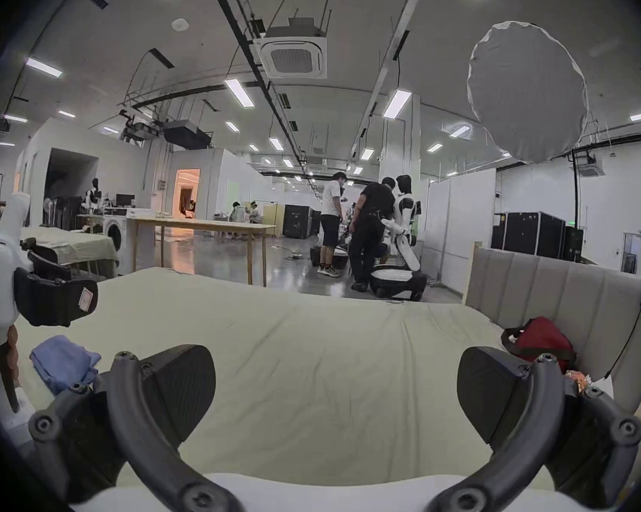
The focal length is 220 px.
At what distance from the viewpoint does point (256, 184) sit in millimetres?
7823

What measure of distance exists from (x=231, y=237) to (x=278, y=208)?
2.019 m

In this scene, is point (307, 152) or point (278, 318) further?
point (307, 152)

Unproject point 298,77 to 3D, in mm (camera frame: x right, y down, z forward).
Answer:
(-435, -2934, 2754)

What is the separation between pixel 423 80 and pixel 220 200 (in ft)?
23.419

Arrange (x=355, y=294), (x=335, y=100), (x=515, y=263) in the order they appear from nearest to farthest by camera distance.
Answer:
(x=515, y=263)
(x=355, y=294)
(x=335, y=100)

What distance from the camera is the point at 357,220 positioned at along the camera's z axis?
8.473 feet

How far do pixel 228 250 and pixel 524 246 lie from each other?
20.724 feet

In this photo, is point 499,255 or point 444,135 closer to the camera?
point 499,255

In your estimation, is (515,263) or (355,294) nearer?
(515,263)

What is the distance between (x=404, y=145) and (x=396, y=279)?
15.717 ft

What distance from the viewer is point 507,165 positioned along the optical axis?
5479 millimetres

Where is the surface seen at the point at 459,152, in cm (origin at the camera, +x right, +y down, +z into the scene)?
(529.3, -397.5, 651.9)

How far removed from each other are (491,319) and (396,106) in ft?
14.397

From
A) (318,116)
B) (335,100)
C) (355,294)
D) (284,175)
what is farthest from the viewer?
(284,175)

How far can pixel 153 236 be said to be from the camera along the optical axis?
2371 millimetres

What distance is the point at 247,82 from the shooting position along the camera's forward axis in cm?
343.4

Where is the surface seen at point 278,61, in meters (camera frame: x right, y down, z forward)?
(-0.702, -2.891, 2.332)

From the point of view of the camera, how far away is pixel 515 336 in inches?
21.12

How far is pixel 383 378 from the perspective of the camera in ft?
1.585

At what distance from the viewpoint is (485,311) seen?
831mm

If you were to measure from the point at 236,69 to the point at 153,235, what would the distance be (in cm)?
406.3

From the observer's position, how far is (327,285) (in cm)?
292.3
